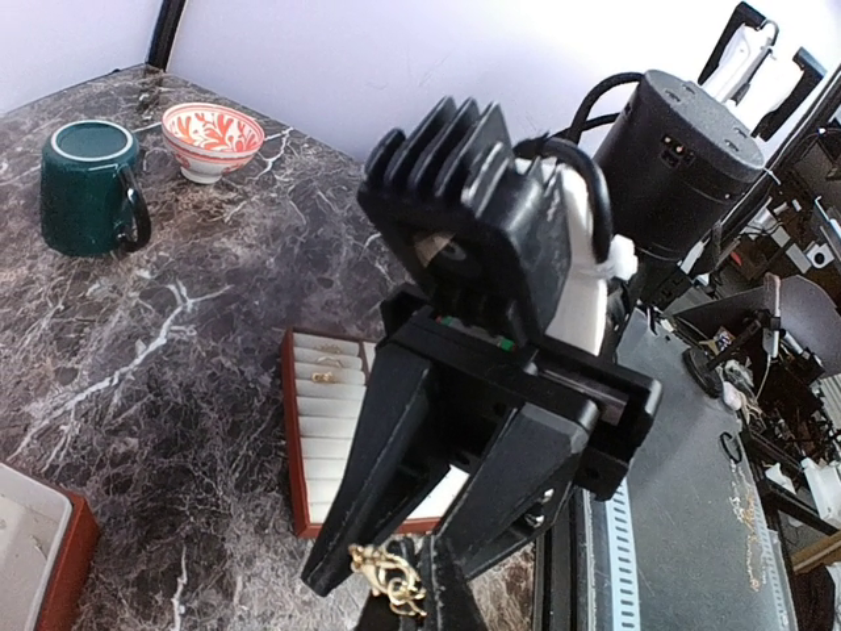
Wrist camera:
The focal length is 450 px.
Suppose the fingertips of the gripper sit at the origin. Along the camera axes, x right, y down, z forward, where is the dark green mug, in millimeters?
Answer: (-239, -143, 179)
